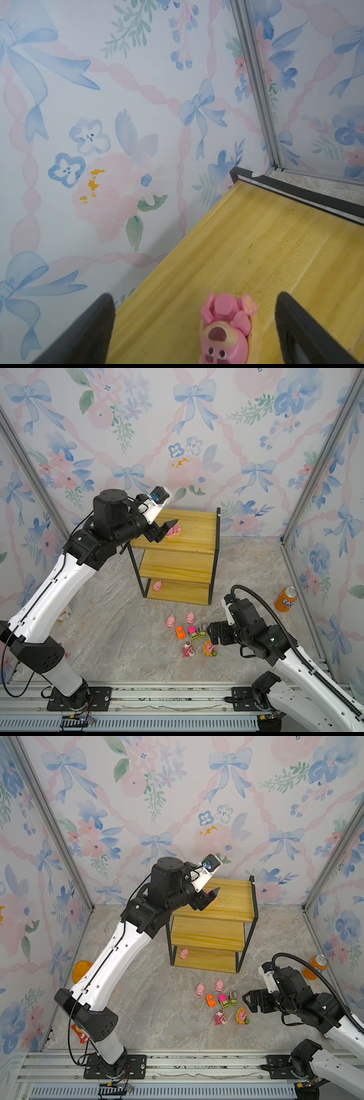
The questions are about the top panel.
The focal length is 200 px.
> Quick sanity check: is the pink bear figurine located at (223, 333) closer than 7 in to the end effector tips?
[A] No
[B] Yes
[B] Yes
